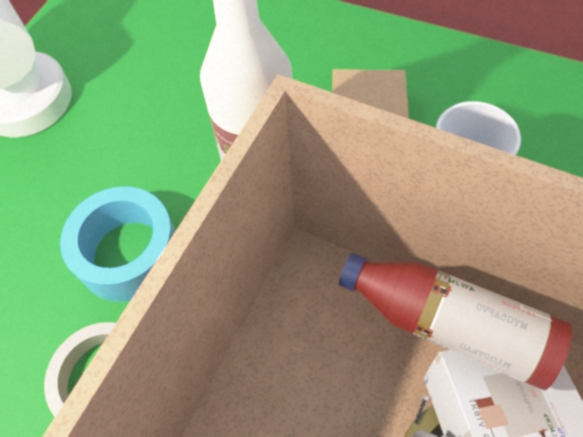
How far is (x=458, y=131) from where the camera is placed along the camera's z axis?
22.09 inches

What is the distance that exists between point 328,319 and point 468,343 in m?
0.164

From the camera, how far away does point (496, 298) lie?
422mm

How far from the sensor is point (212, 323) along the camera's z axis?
1.503ft

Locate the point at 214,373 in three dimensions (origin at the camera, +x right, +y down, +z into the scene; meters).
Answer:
(-0.072, 0.146, 0.521)

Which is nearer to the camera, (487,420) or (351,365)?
(487,420)

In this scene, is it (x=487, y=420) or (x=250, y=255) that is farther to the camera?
(x=250, y=255)

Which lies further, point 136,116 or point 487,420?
point 136,116

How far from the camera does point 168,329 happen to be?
37.3cm

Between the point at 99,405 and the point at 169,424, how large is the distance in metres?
0.148

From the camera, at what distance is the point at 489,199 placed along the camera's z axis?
0.405m

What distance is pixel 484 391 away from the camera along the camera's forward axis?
43.0 cm

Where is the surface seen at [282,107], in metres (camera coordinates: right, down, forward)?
(-0.006, -0.083, 0.417)

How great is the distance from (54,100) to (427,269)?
486mm

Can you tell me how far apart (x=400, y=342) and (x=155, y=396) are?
244 millimetres

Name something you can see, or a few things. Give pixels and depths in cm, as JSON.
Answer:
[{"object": "bottle", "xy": [464, 318], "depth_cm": 41.3}]

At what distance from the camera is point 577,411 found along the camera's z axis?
0.424 m

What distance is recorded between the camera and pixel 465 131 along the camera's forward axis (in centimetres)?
56.2
